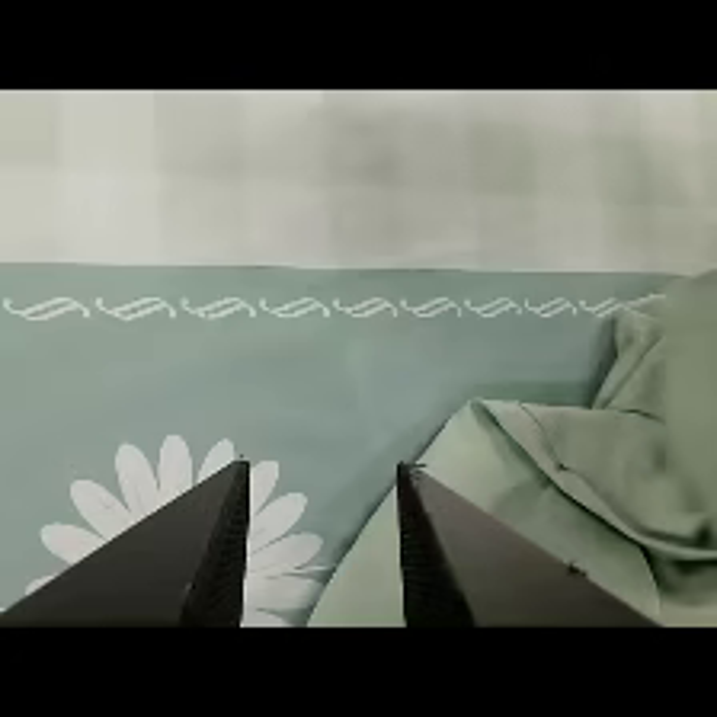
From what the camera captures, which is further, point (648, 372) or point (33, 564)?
point (648, 372)

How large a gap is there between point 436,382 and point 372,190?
0.096 metres

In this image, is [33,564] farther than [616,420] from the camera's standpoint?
No

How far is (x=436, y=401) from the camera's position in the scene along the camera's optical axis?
0.364 metres

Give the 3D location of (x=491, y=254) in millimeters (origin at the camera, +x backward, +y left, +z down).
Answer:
(-386, -79, -58)

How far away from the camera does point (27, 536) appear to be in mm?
291

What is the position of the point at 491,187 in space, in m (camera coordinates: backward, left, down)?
(-0.390, -0.080, -0.093)

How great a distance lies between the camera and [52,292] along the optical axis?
307 mm

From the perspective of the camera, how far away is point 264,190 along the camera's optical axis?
0.345 metres

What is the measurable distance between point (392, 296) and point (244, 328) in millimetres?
74

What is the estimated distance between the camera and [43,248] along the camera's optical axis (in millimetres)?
307

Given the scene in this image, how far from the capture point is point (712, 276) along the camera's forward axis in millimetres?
438

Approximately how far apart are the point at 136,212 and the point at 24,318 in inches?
2.50

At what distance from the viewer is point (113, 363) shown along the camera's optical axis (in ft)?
1.022

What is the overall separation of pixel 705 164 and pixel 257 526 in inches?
13.13

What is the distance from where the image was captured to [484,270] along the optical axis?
0.383m

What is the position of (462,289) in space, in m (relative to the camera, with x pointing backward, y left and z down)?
(-0.377, -0.063, -0.040)

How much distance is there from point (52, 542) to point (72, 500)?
0.017 m

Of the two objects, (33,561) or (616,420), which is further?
(616,420)

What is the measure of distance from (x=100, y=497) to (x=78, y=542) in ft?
0.061

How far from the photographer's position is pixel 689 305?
1.410ft
